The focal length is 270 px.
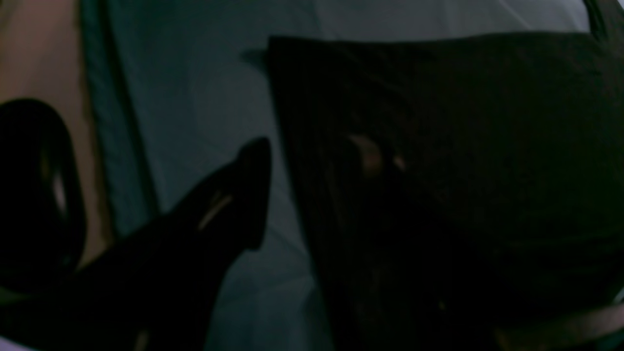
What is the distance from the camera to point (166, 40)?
186 millimetres

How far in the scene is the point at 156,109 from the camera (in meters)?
0.18

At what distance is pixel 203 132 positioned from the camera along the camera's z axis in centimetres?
18.9

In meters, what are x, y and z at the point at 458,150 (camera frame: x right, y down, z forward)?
(0.133, -0.026, 0.249)

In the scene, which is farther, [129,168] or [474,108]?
[474,108]

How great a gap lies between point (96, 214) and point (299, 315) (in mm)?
151

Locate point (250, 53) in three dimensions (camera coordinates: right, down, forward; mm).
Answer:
(-51, -96, 204)

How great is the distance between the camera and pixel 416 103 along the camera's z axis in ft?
0.79

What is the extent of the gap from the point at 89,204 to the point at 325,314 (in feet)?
0.58

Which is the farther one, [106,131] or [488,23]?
[488,23]

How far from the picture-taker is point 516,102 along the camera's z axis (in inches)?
10.84

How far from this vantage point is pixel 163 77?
0.604 feet

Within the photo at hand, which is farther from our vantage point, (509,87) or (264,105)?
(509,87)

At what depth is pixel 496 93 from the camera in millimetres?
269

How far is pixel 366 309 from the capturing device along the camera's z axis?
20.8 cm

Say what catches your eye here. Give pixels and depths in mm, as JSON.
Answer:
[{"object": "hem", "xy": [429, 44], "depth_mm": 253}]

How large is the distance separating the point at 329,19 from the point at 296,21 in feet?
0.10

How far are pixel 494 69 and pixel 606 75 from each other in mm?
182
